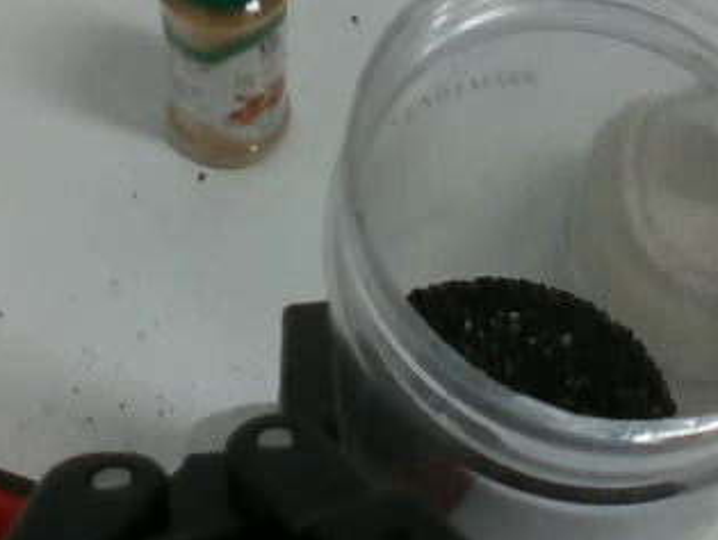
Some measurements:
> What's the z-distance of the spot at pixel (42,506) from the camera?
13.3 cm or so.
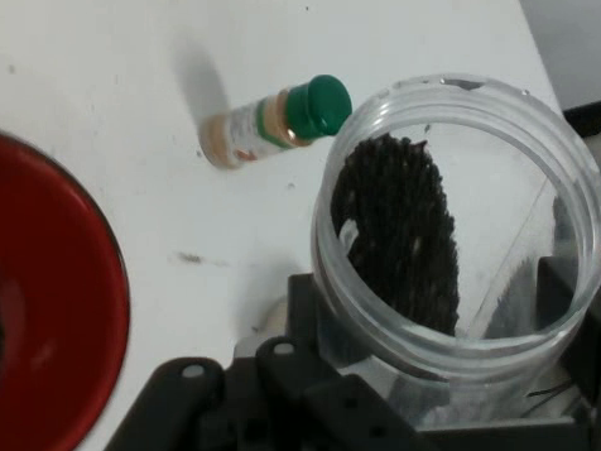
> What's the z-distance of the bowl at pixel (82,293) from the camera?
37.1 cm or so.
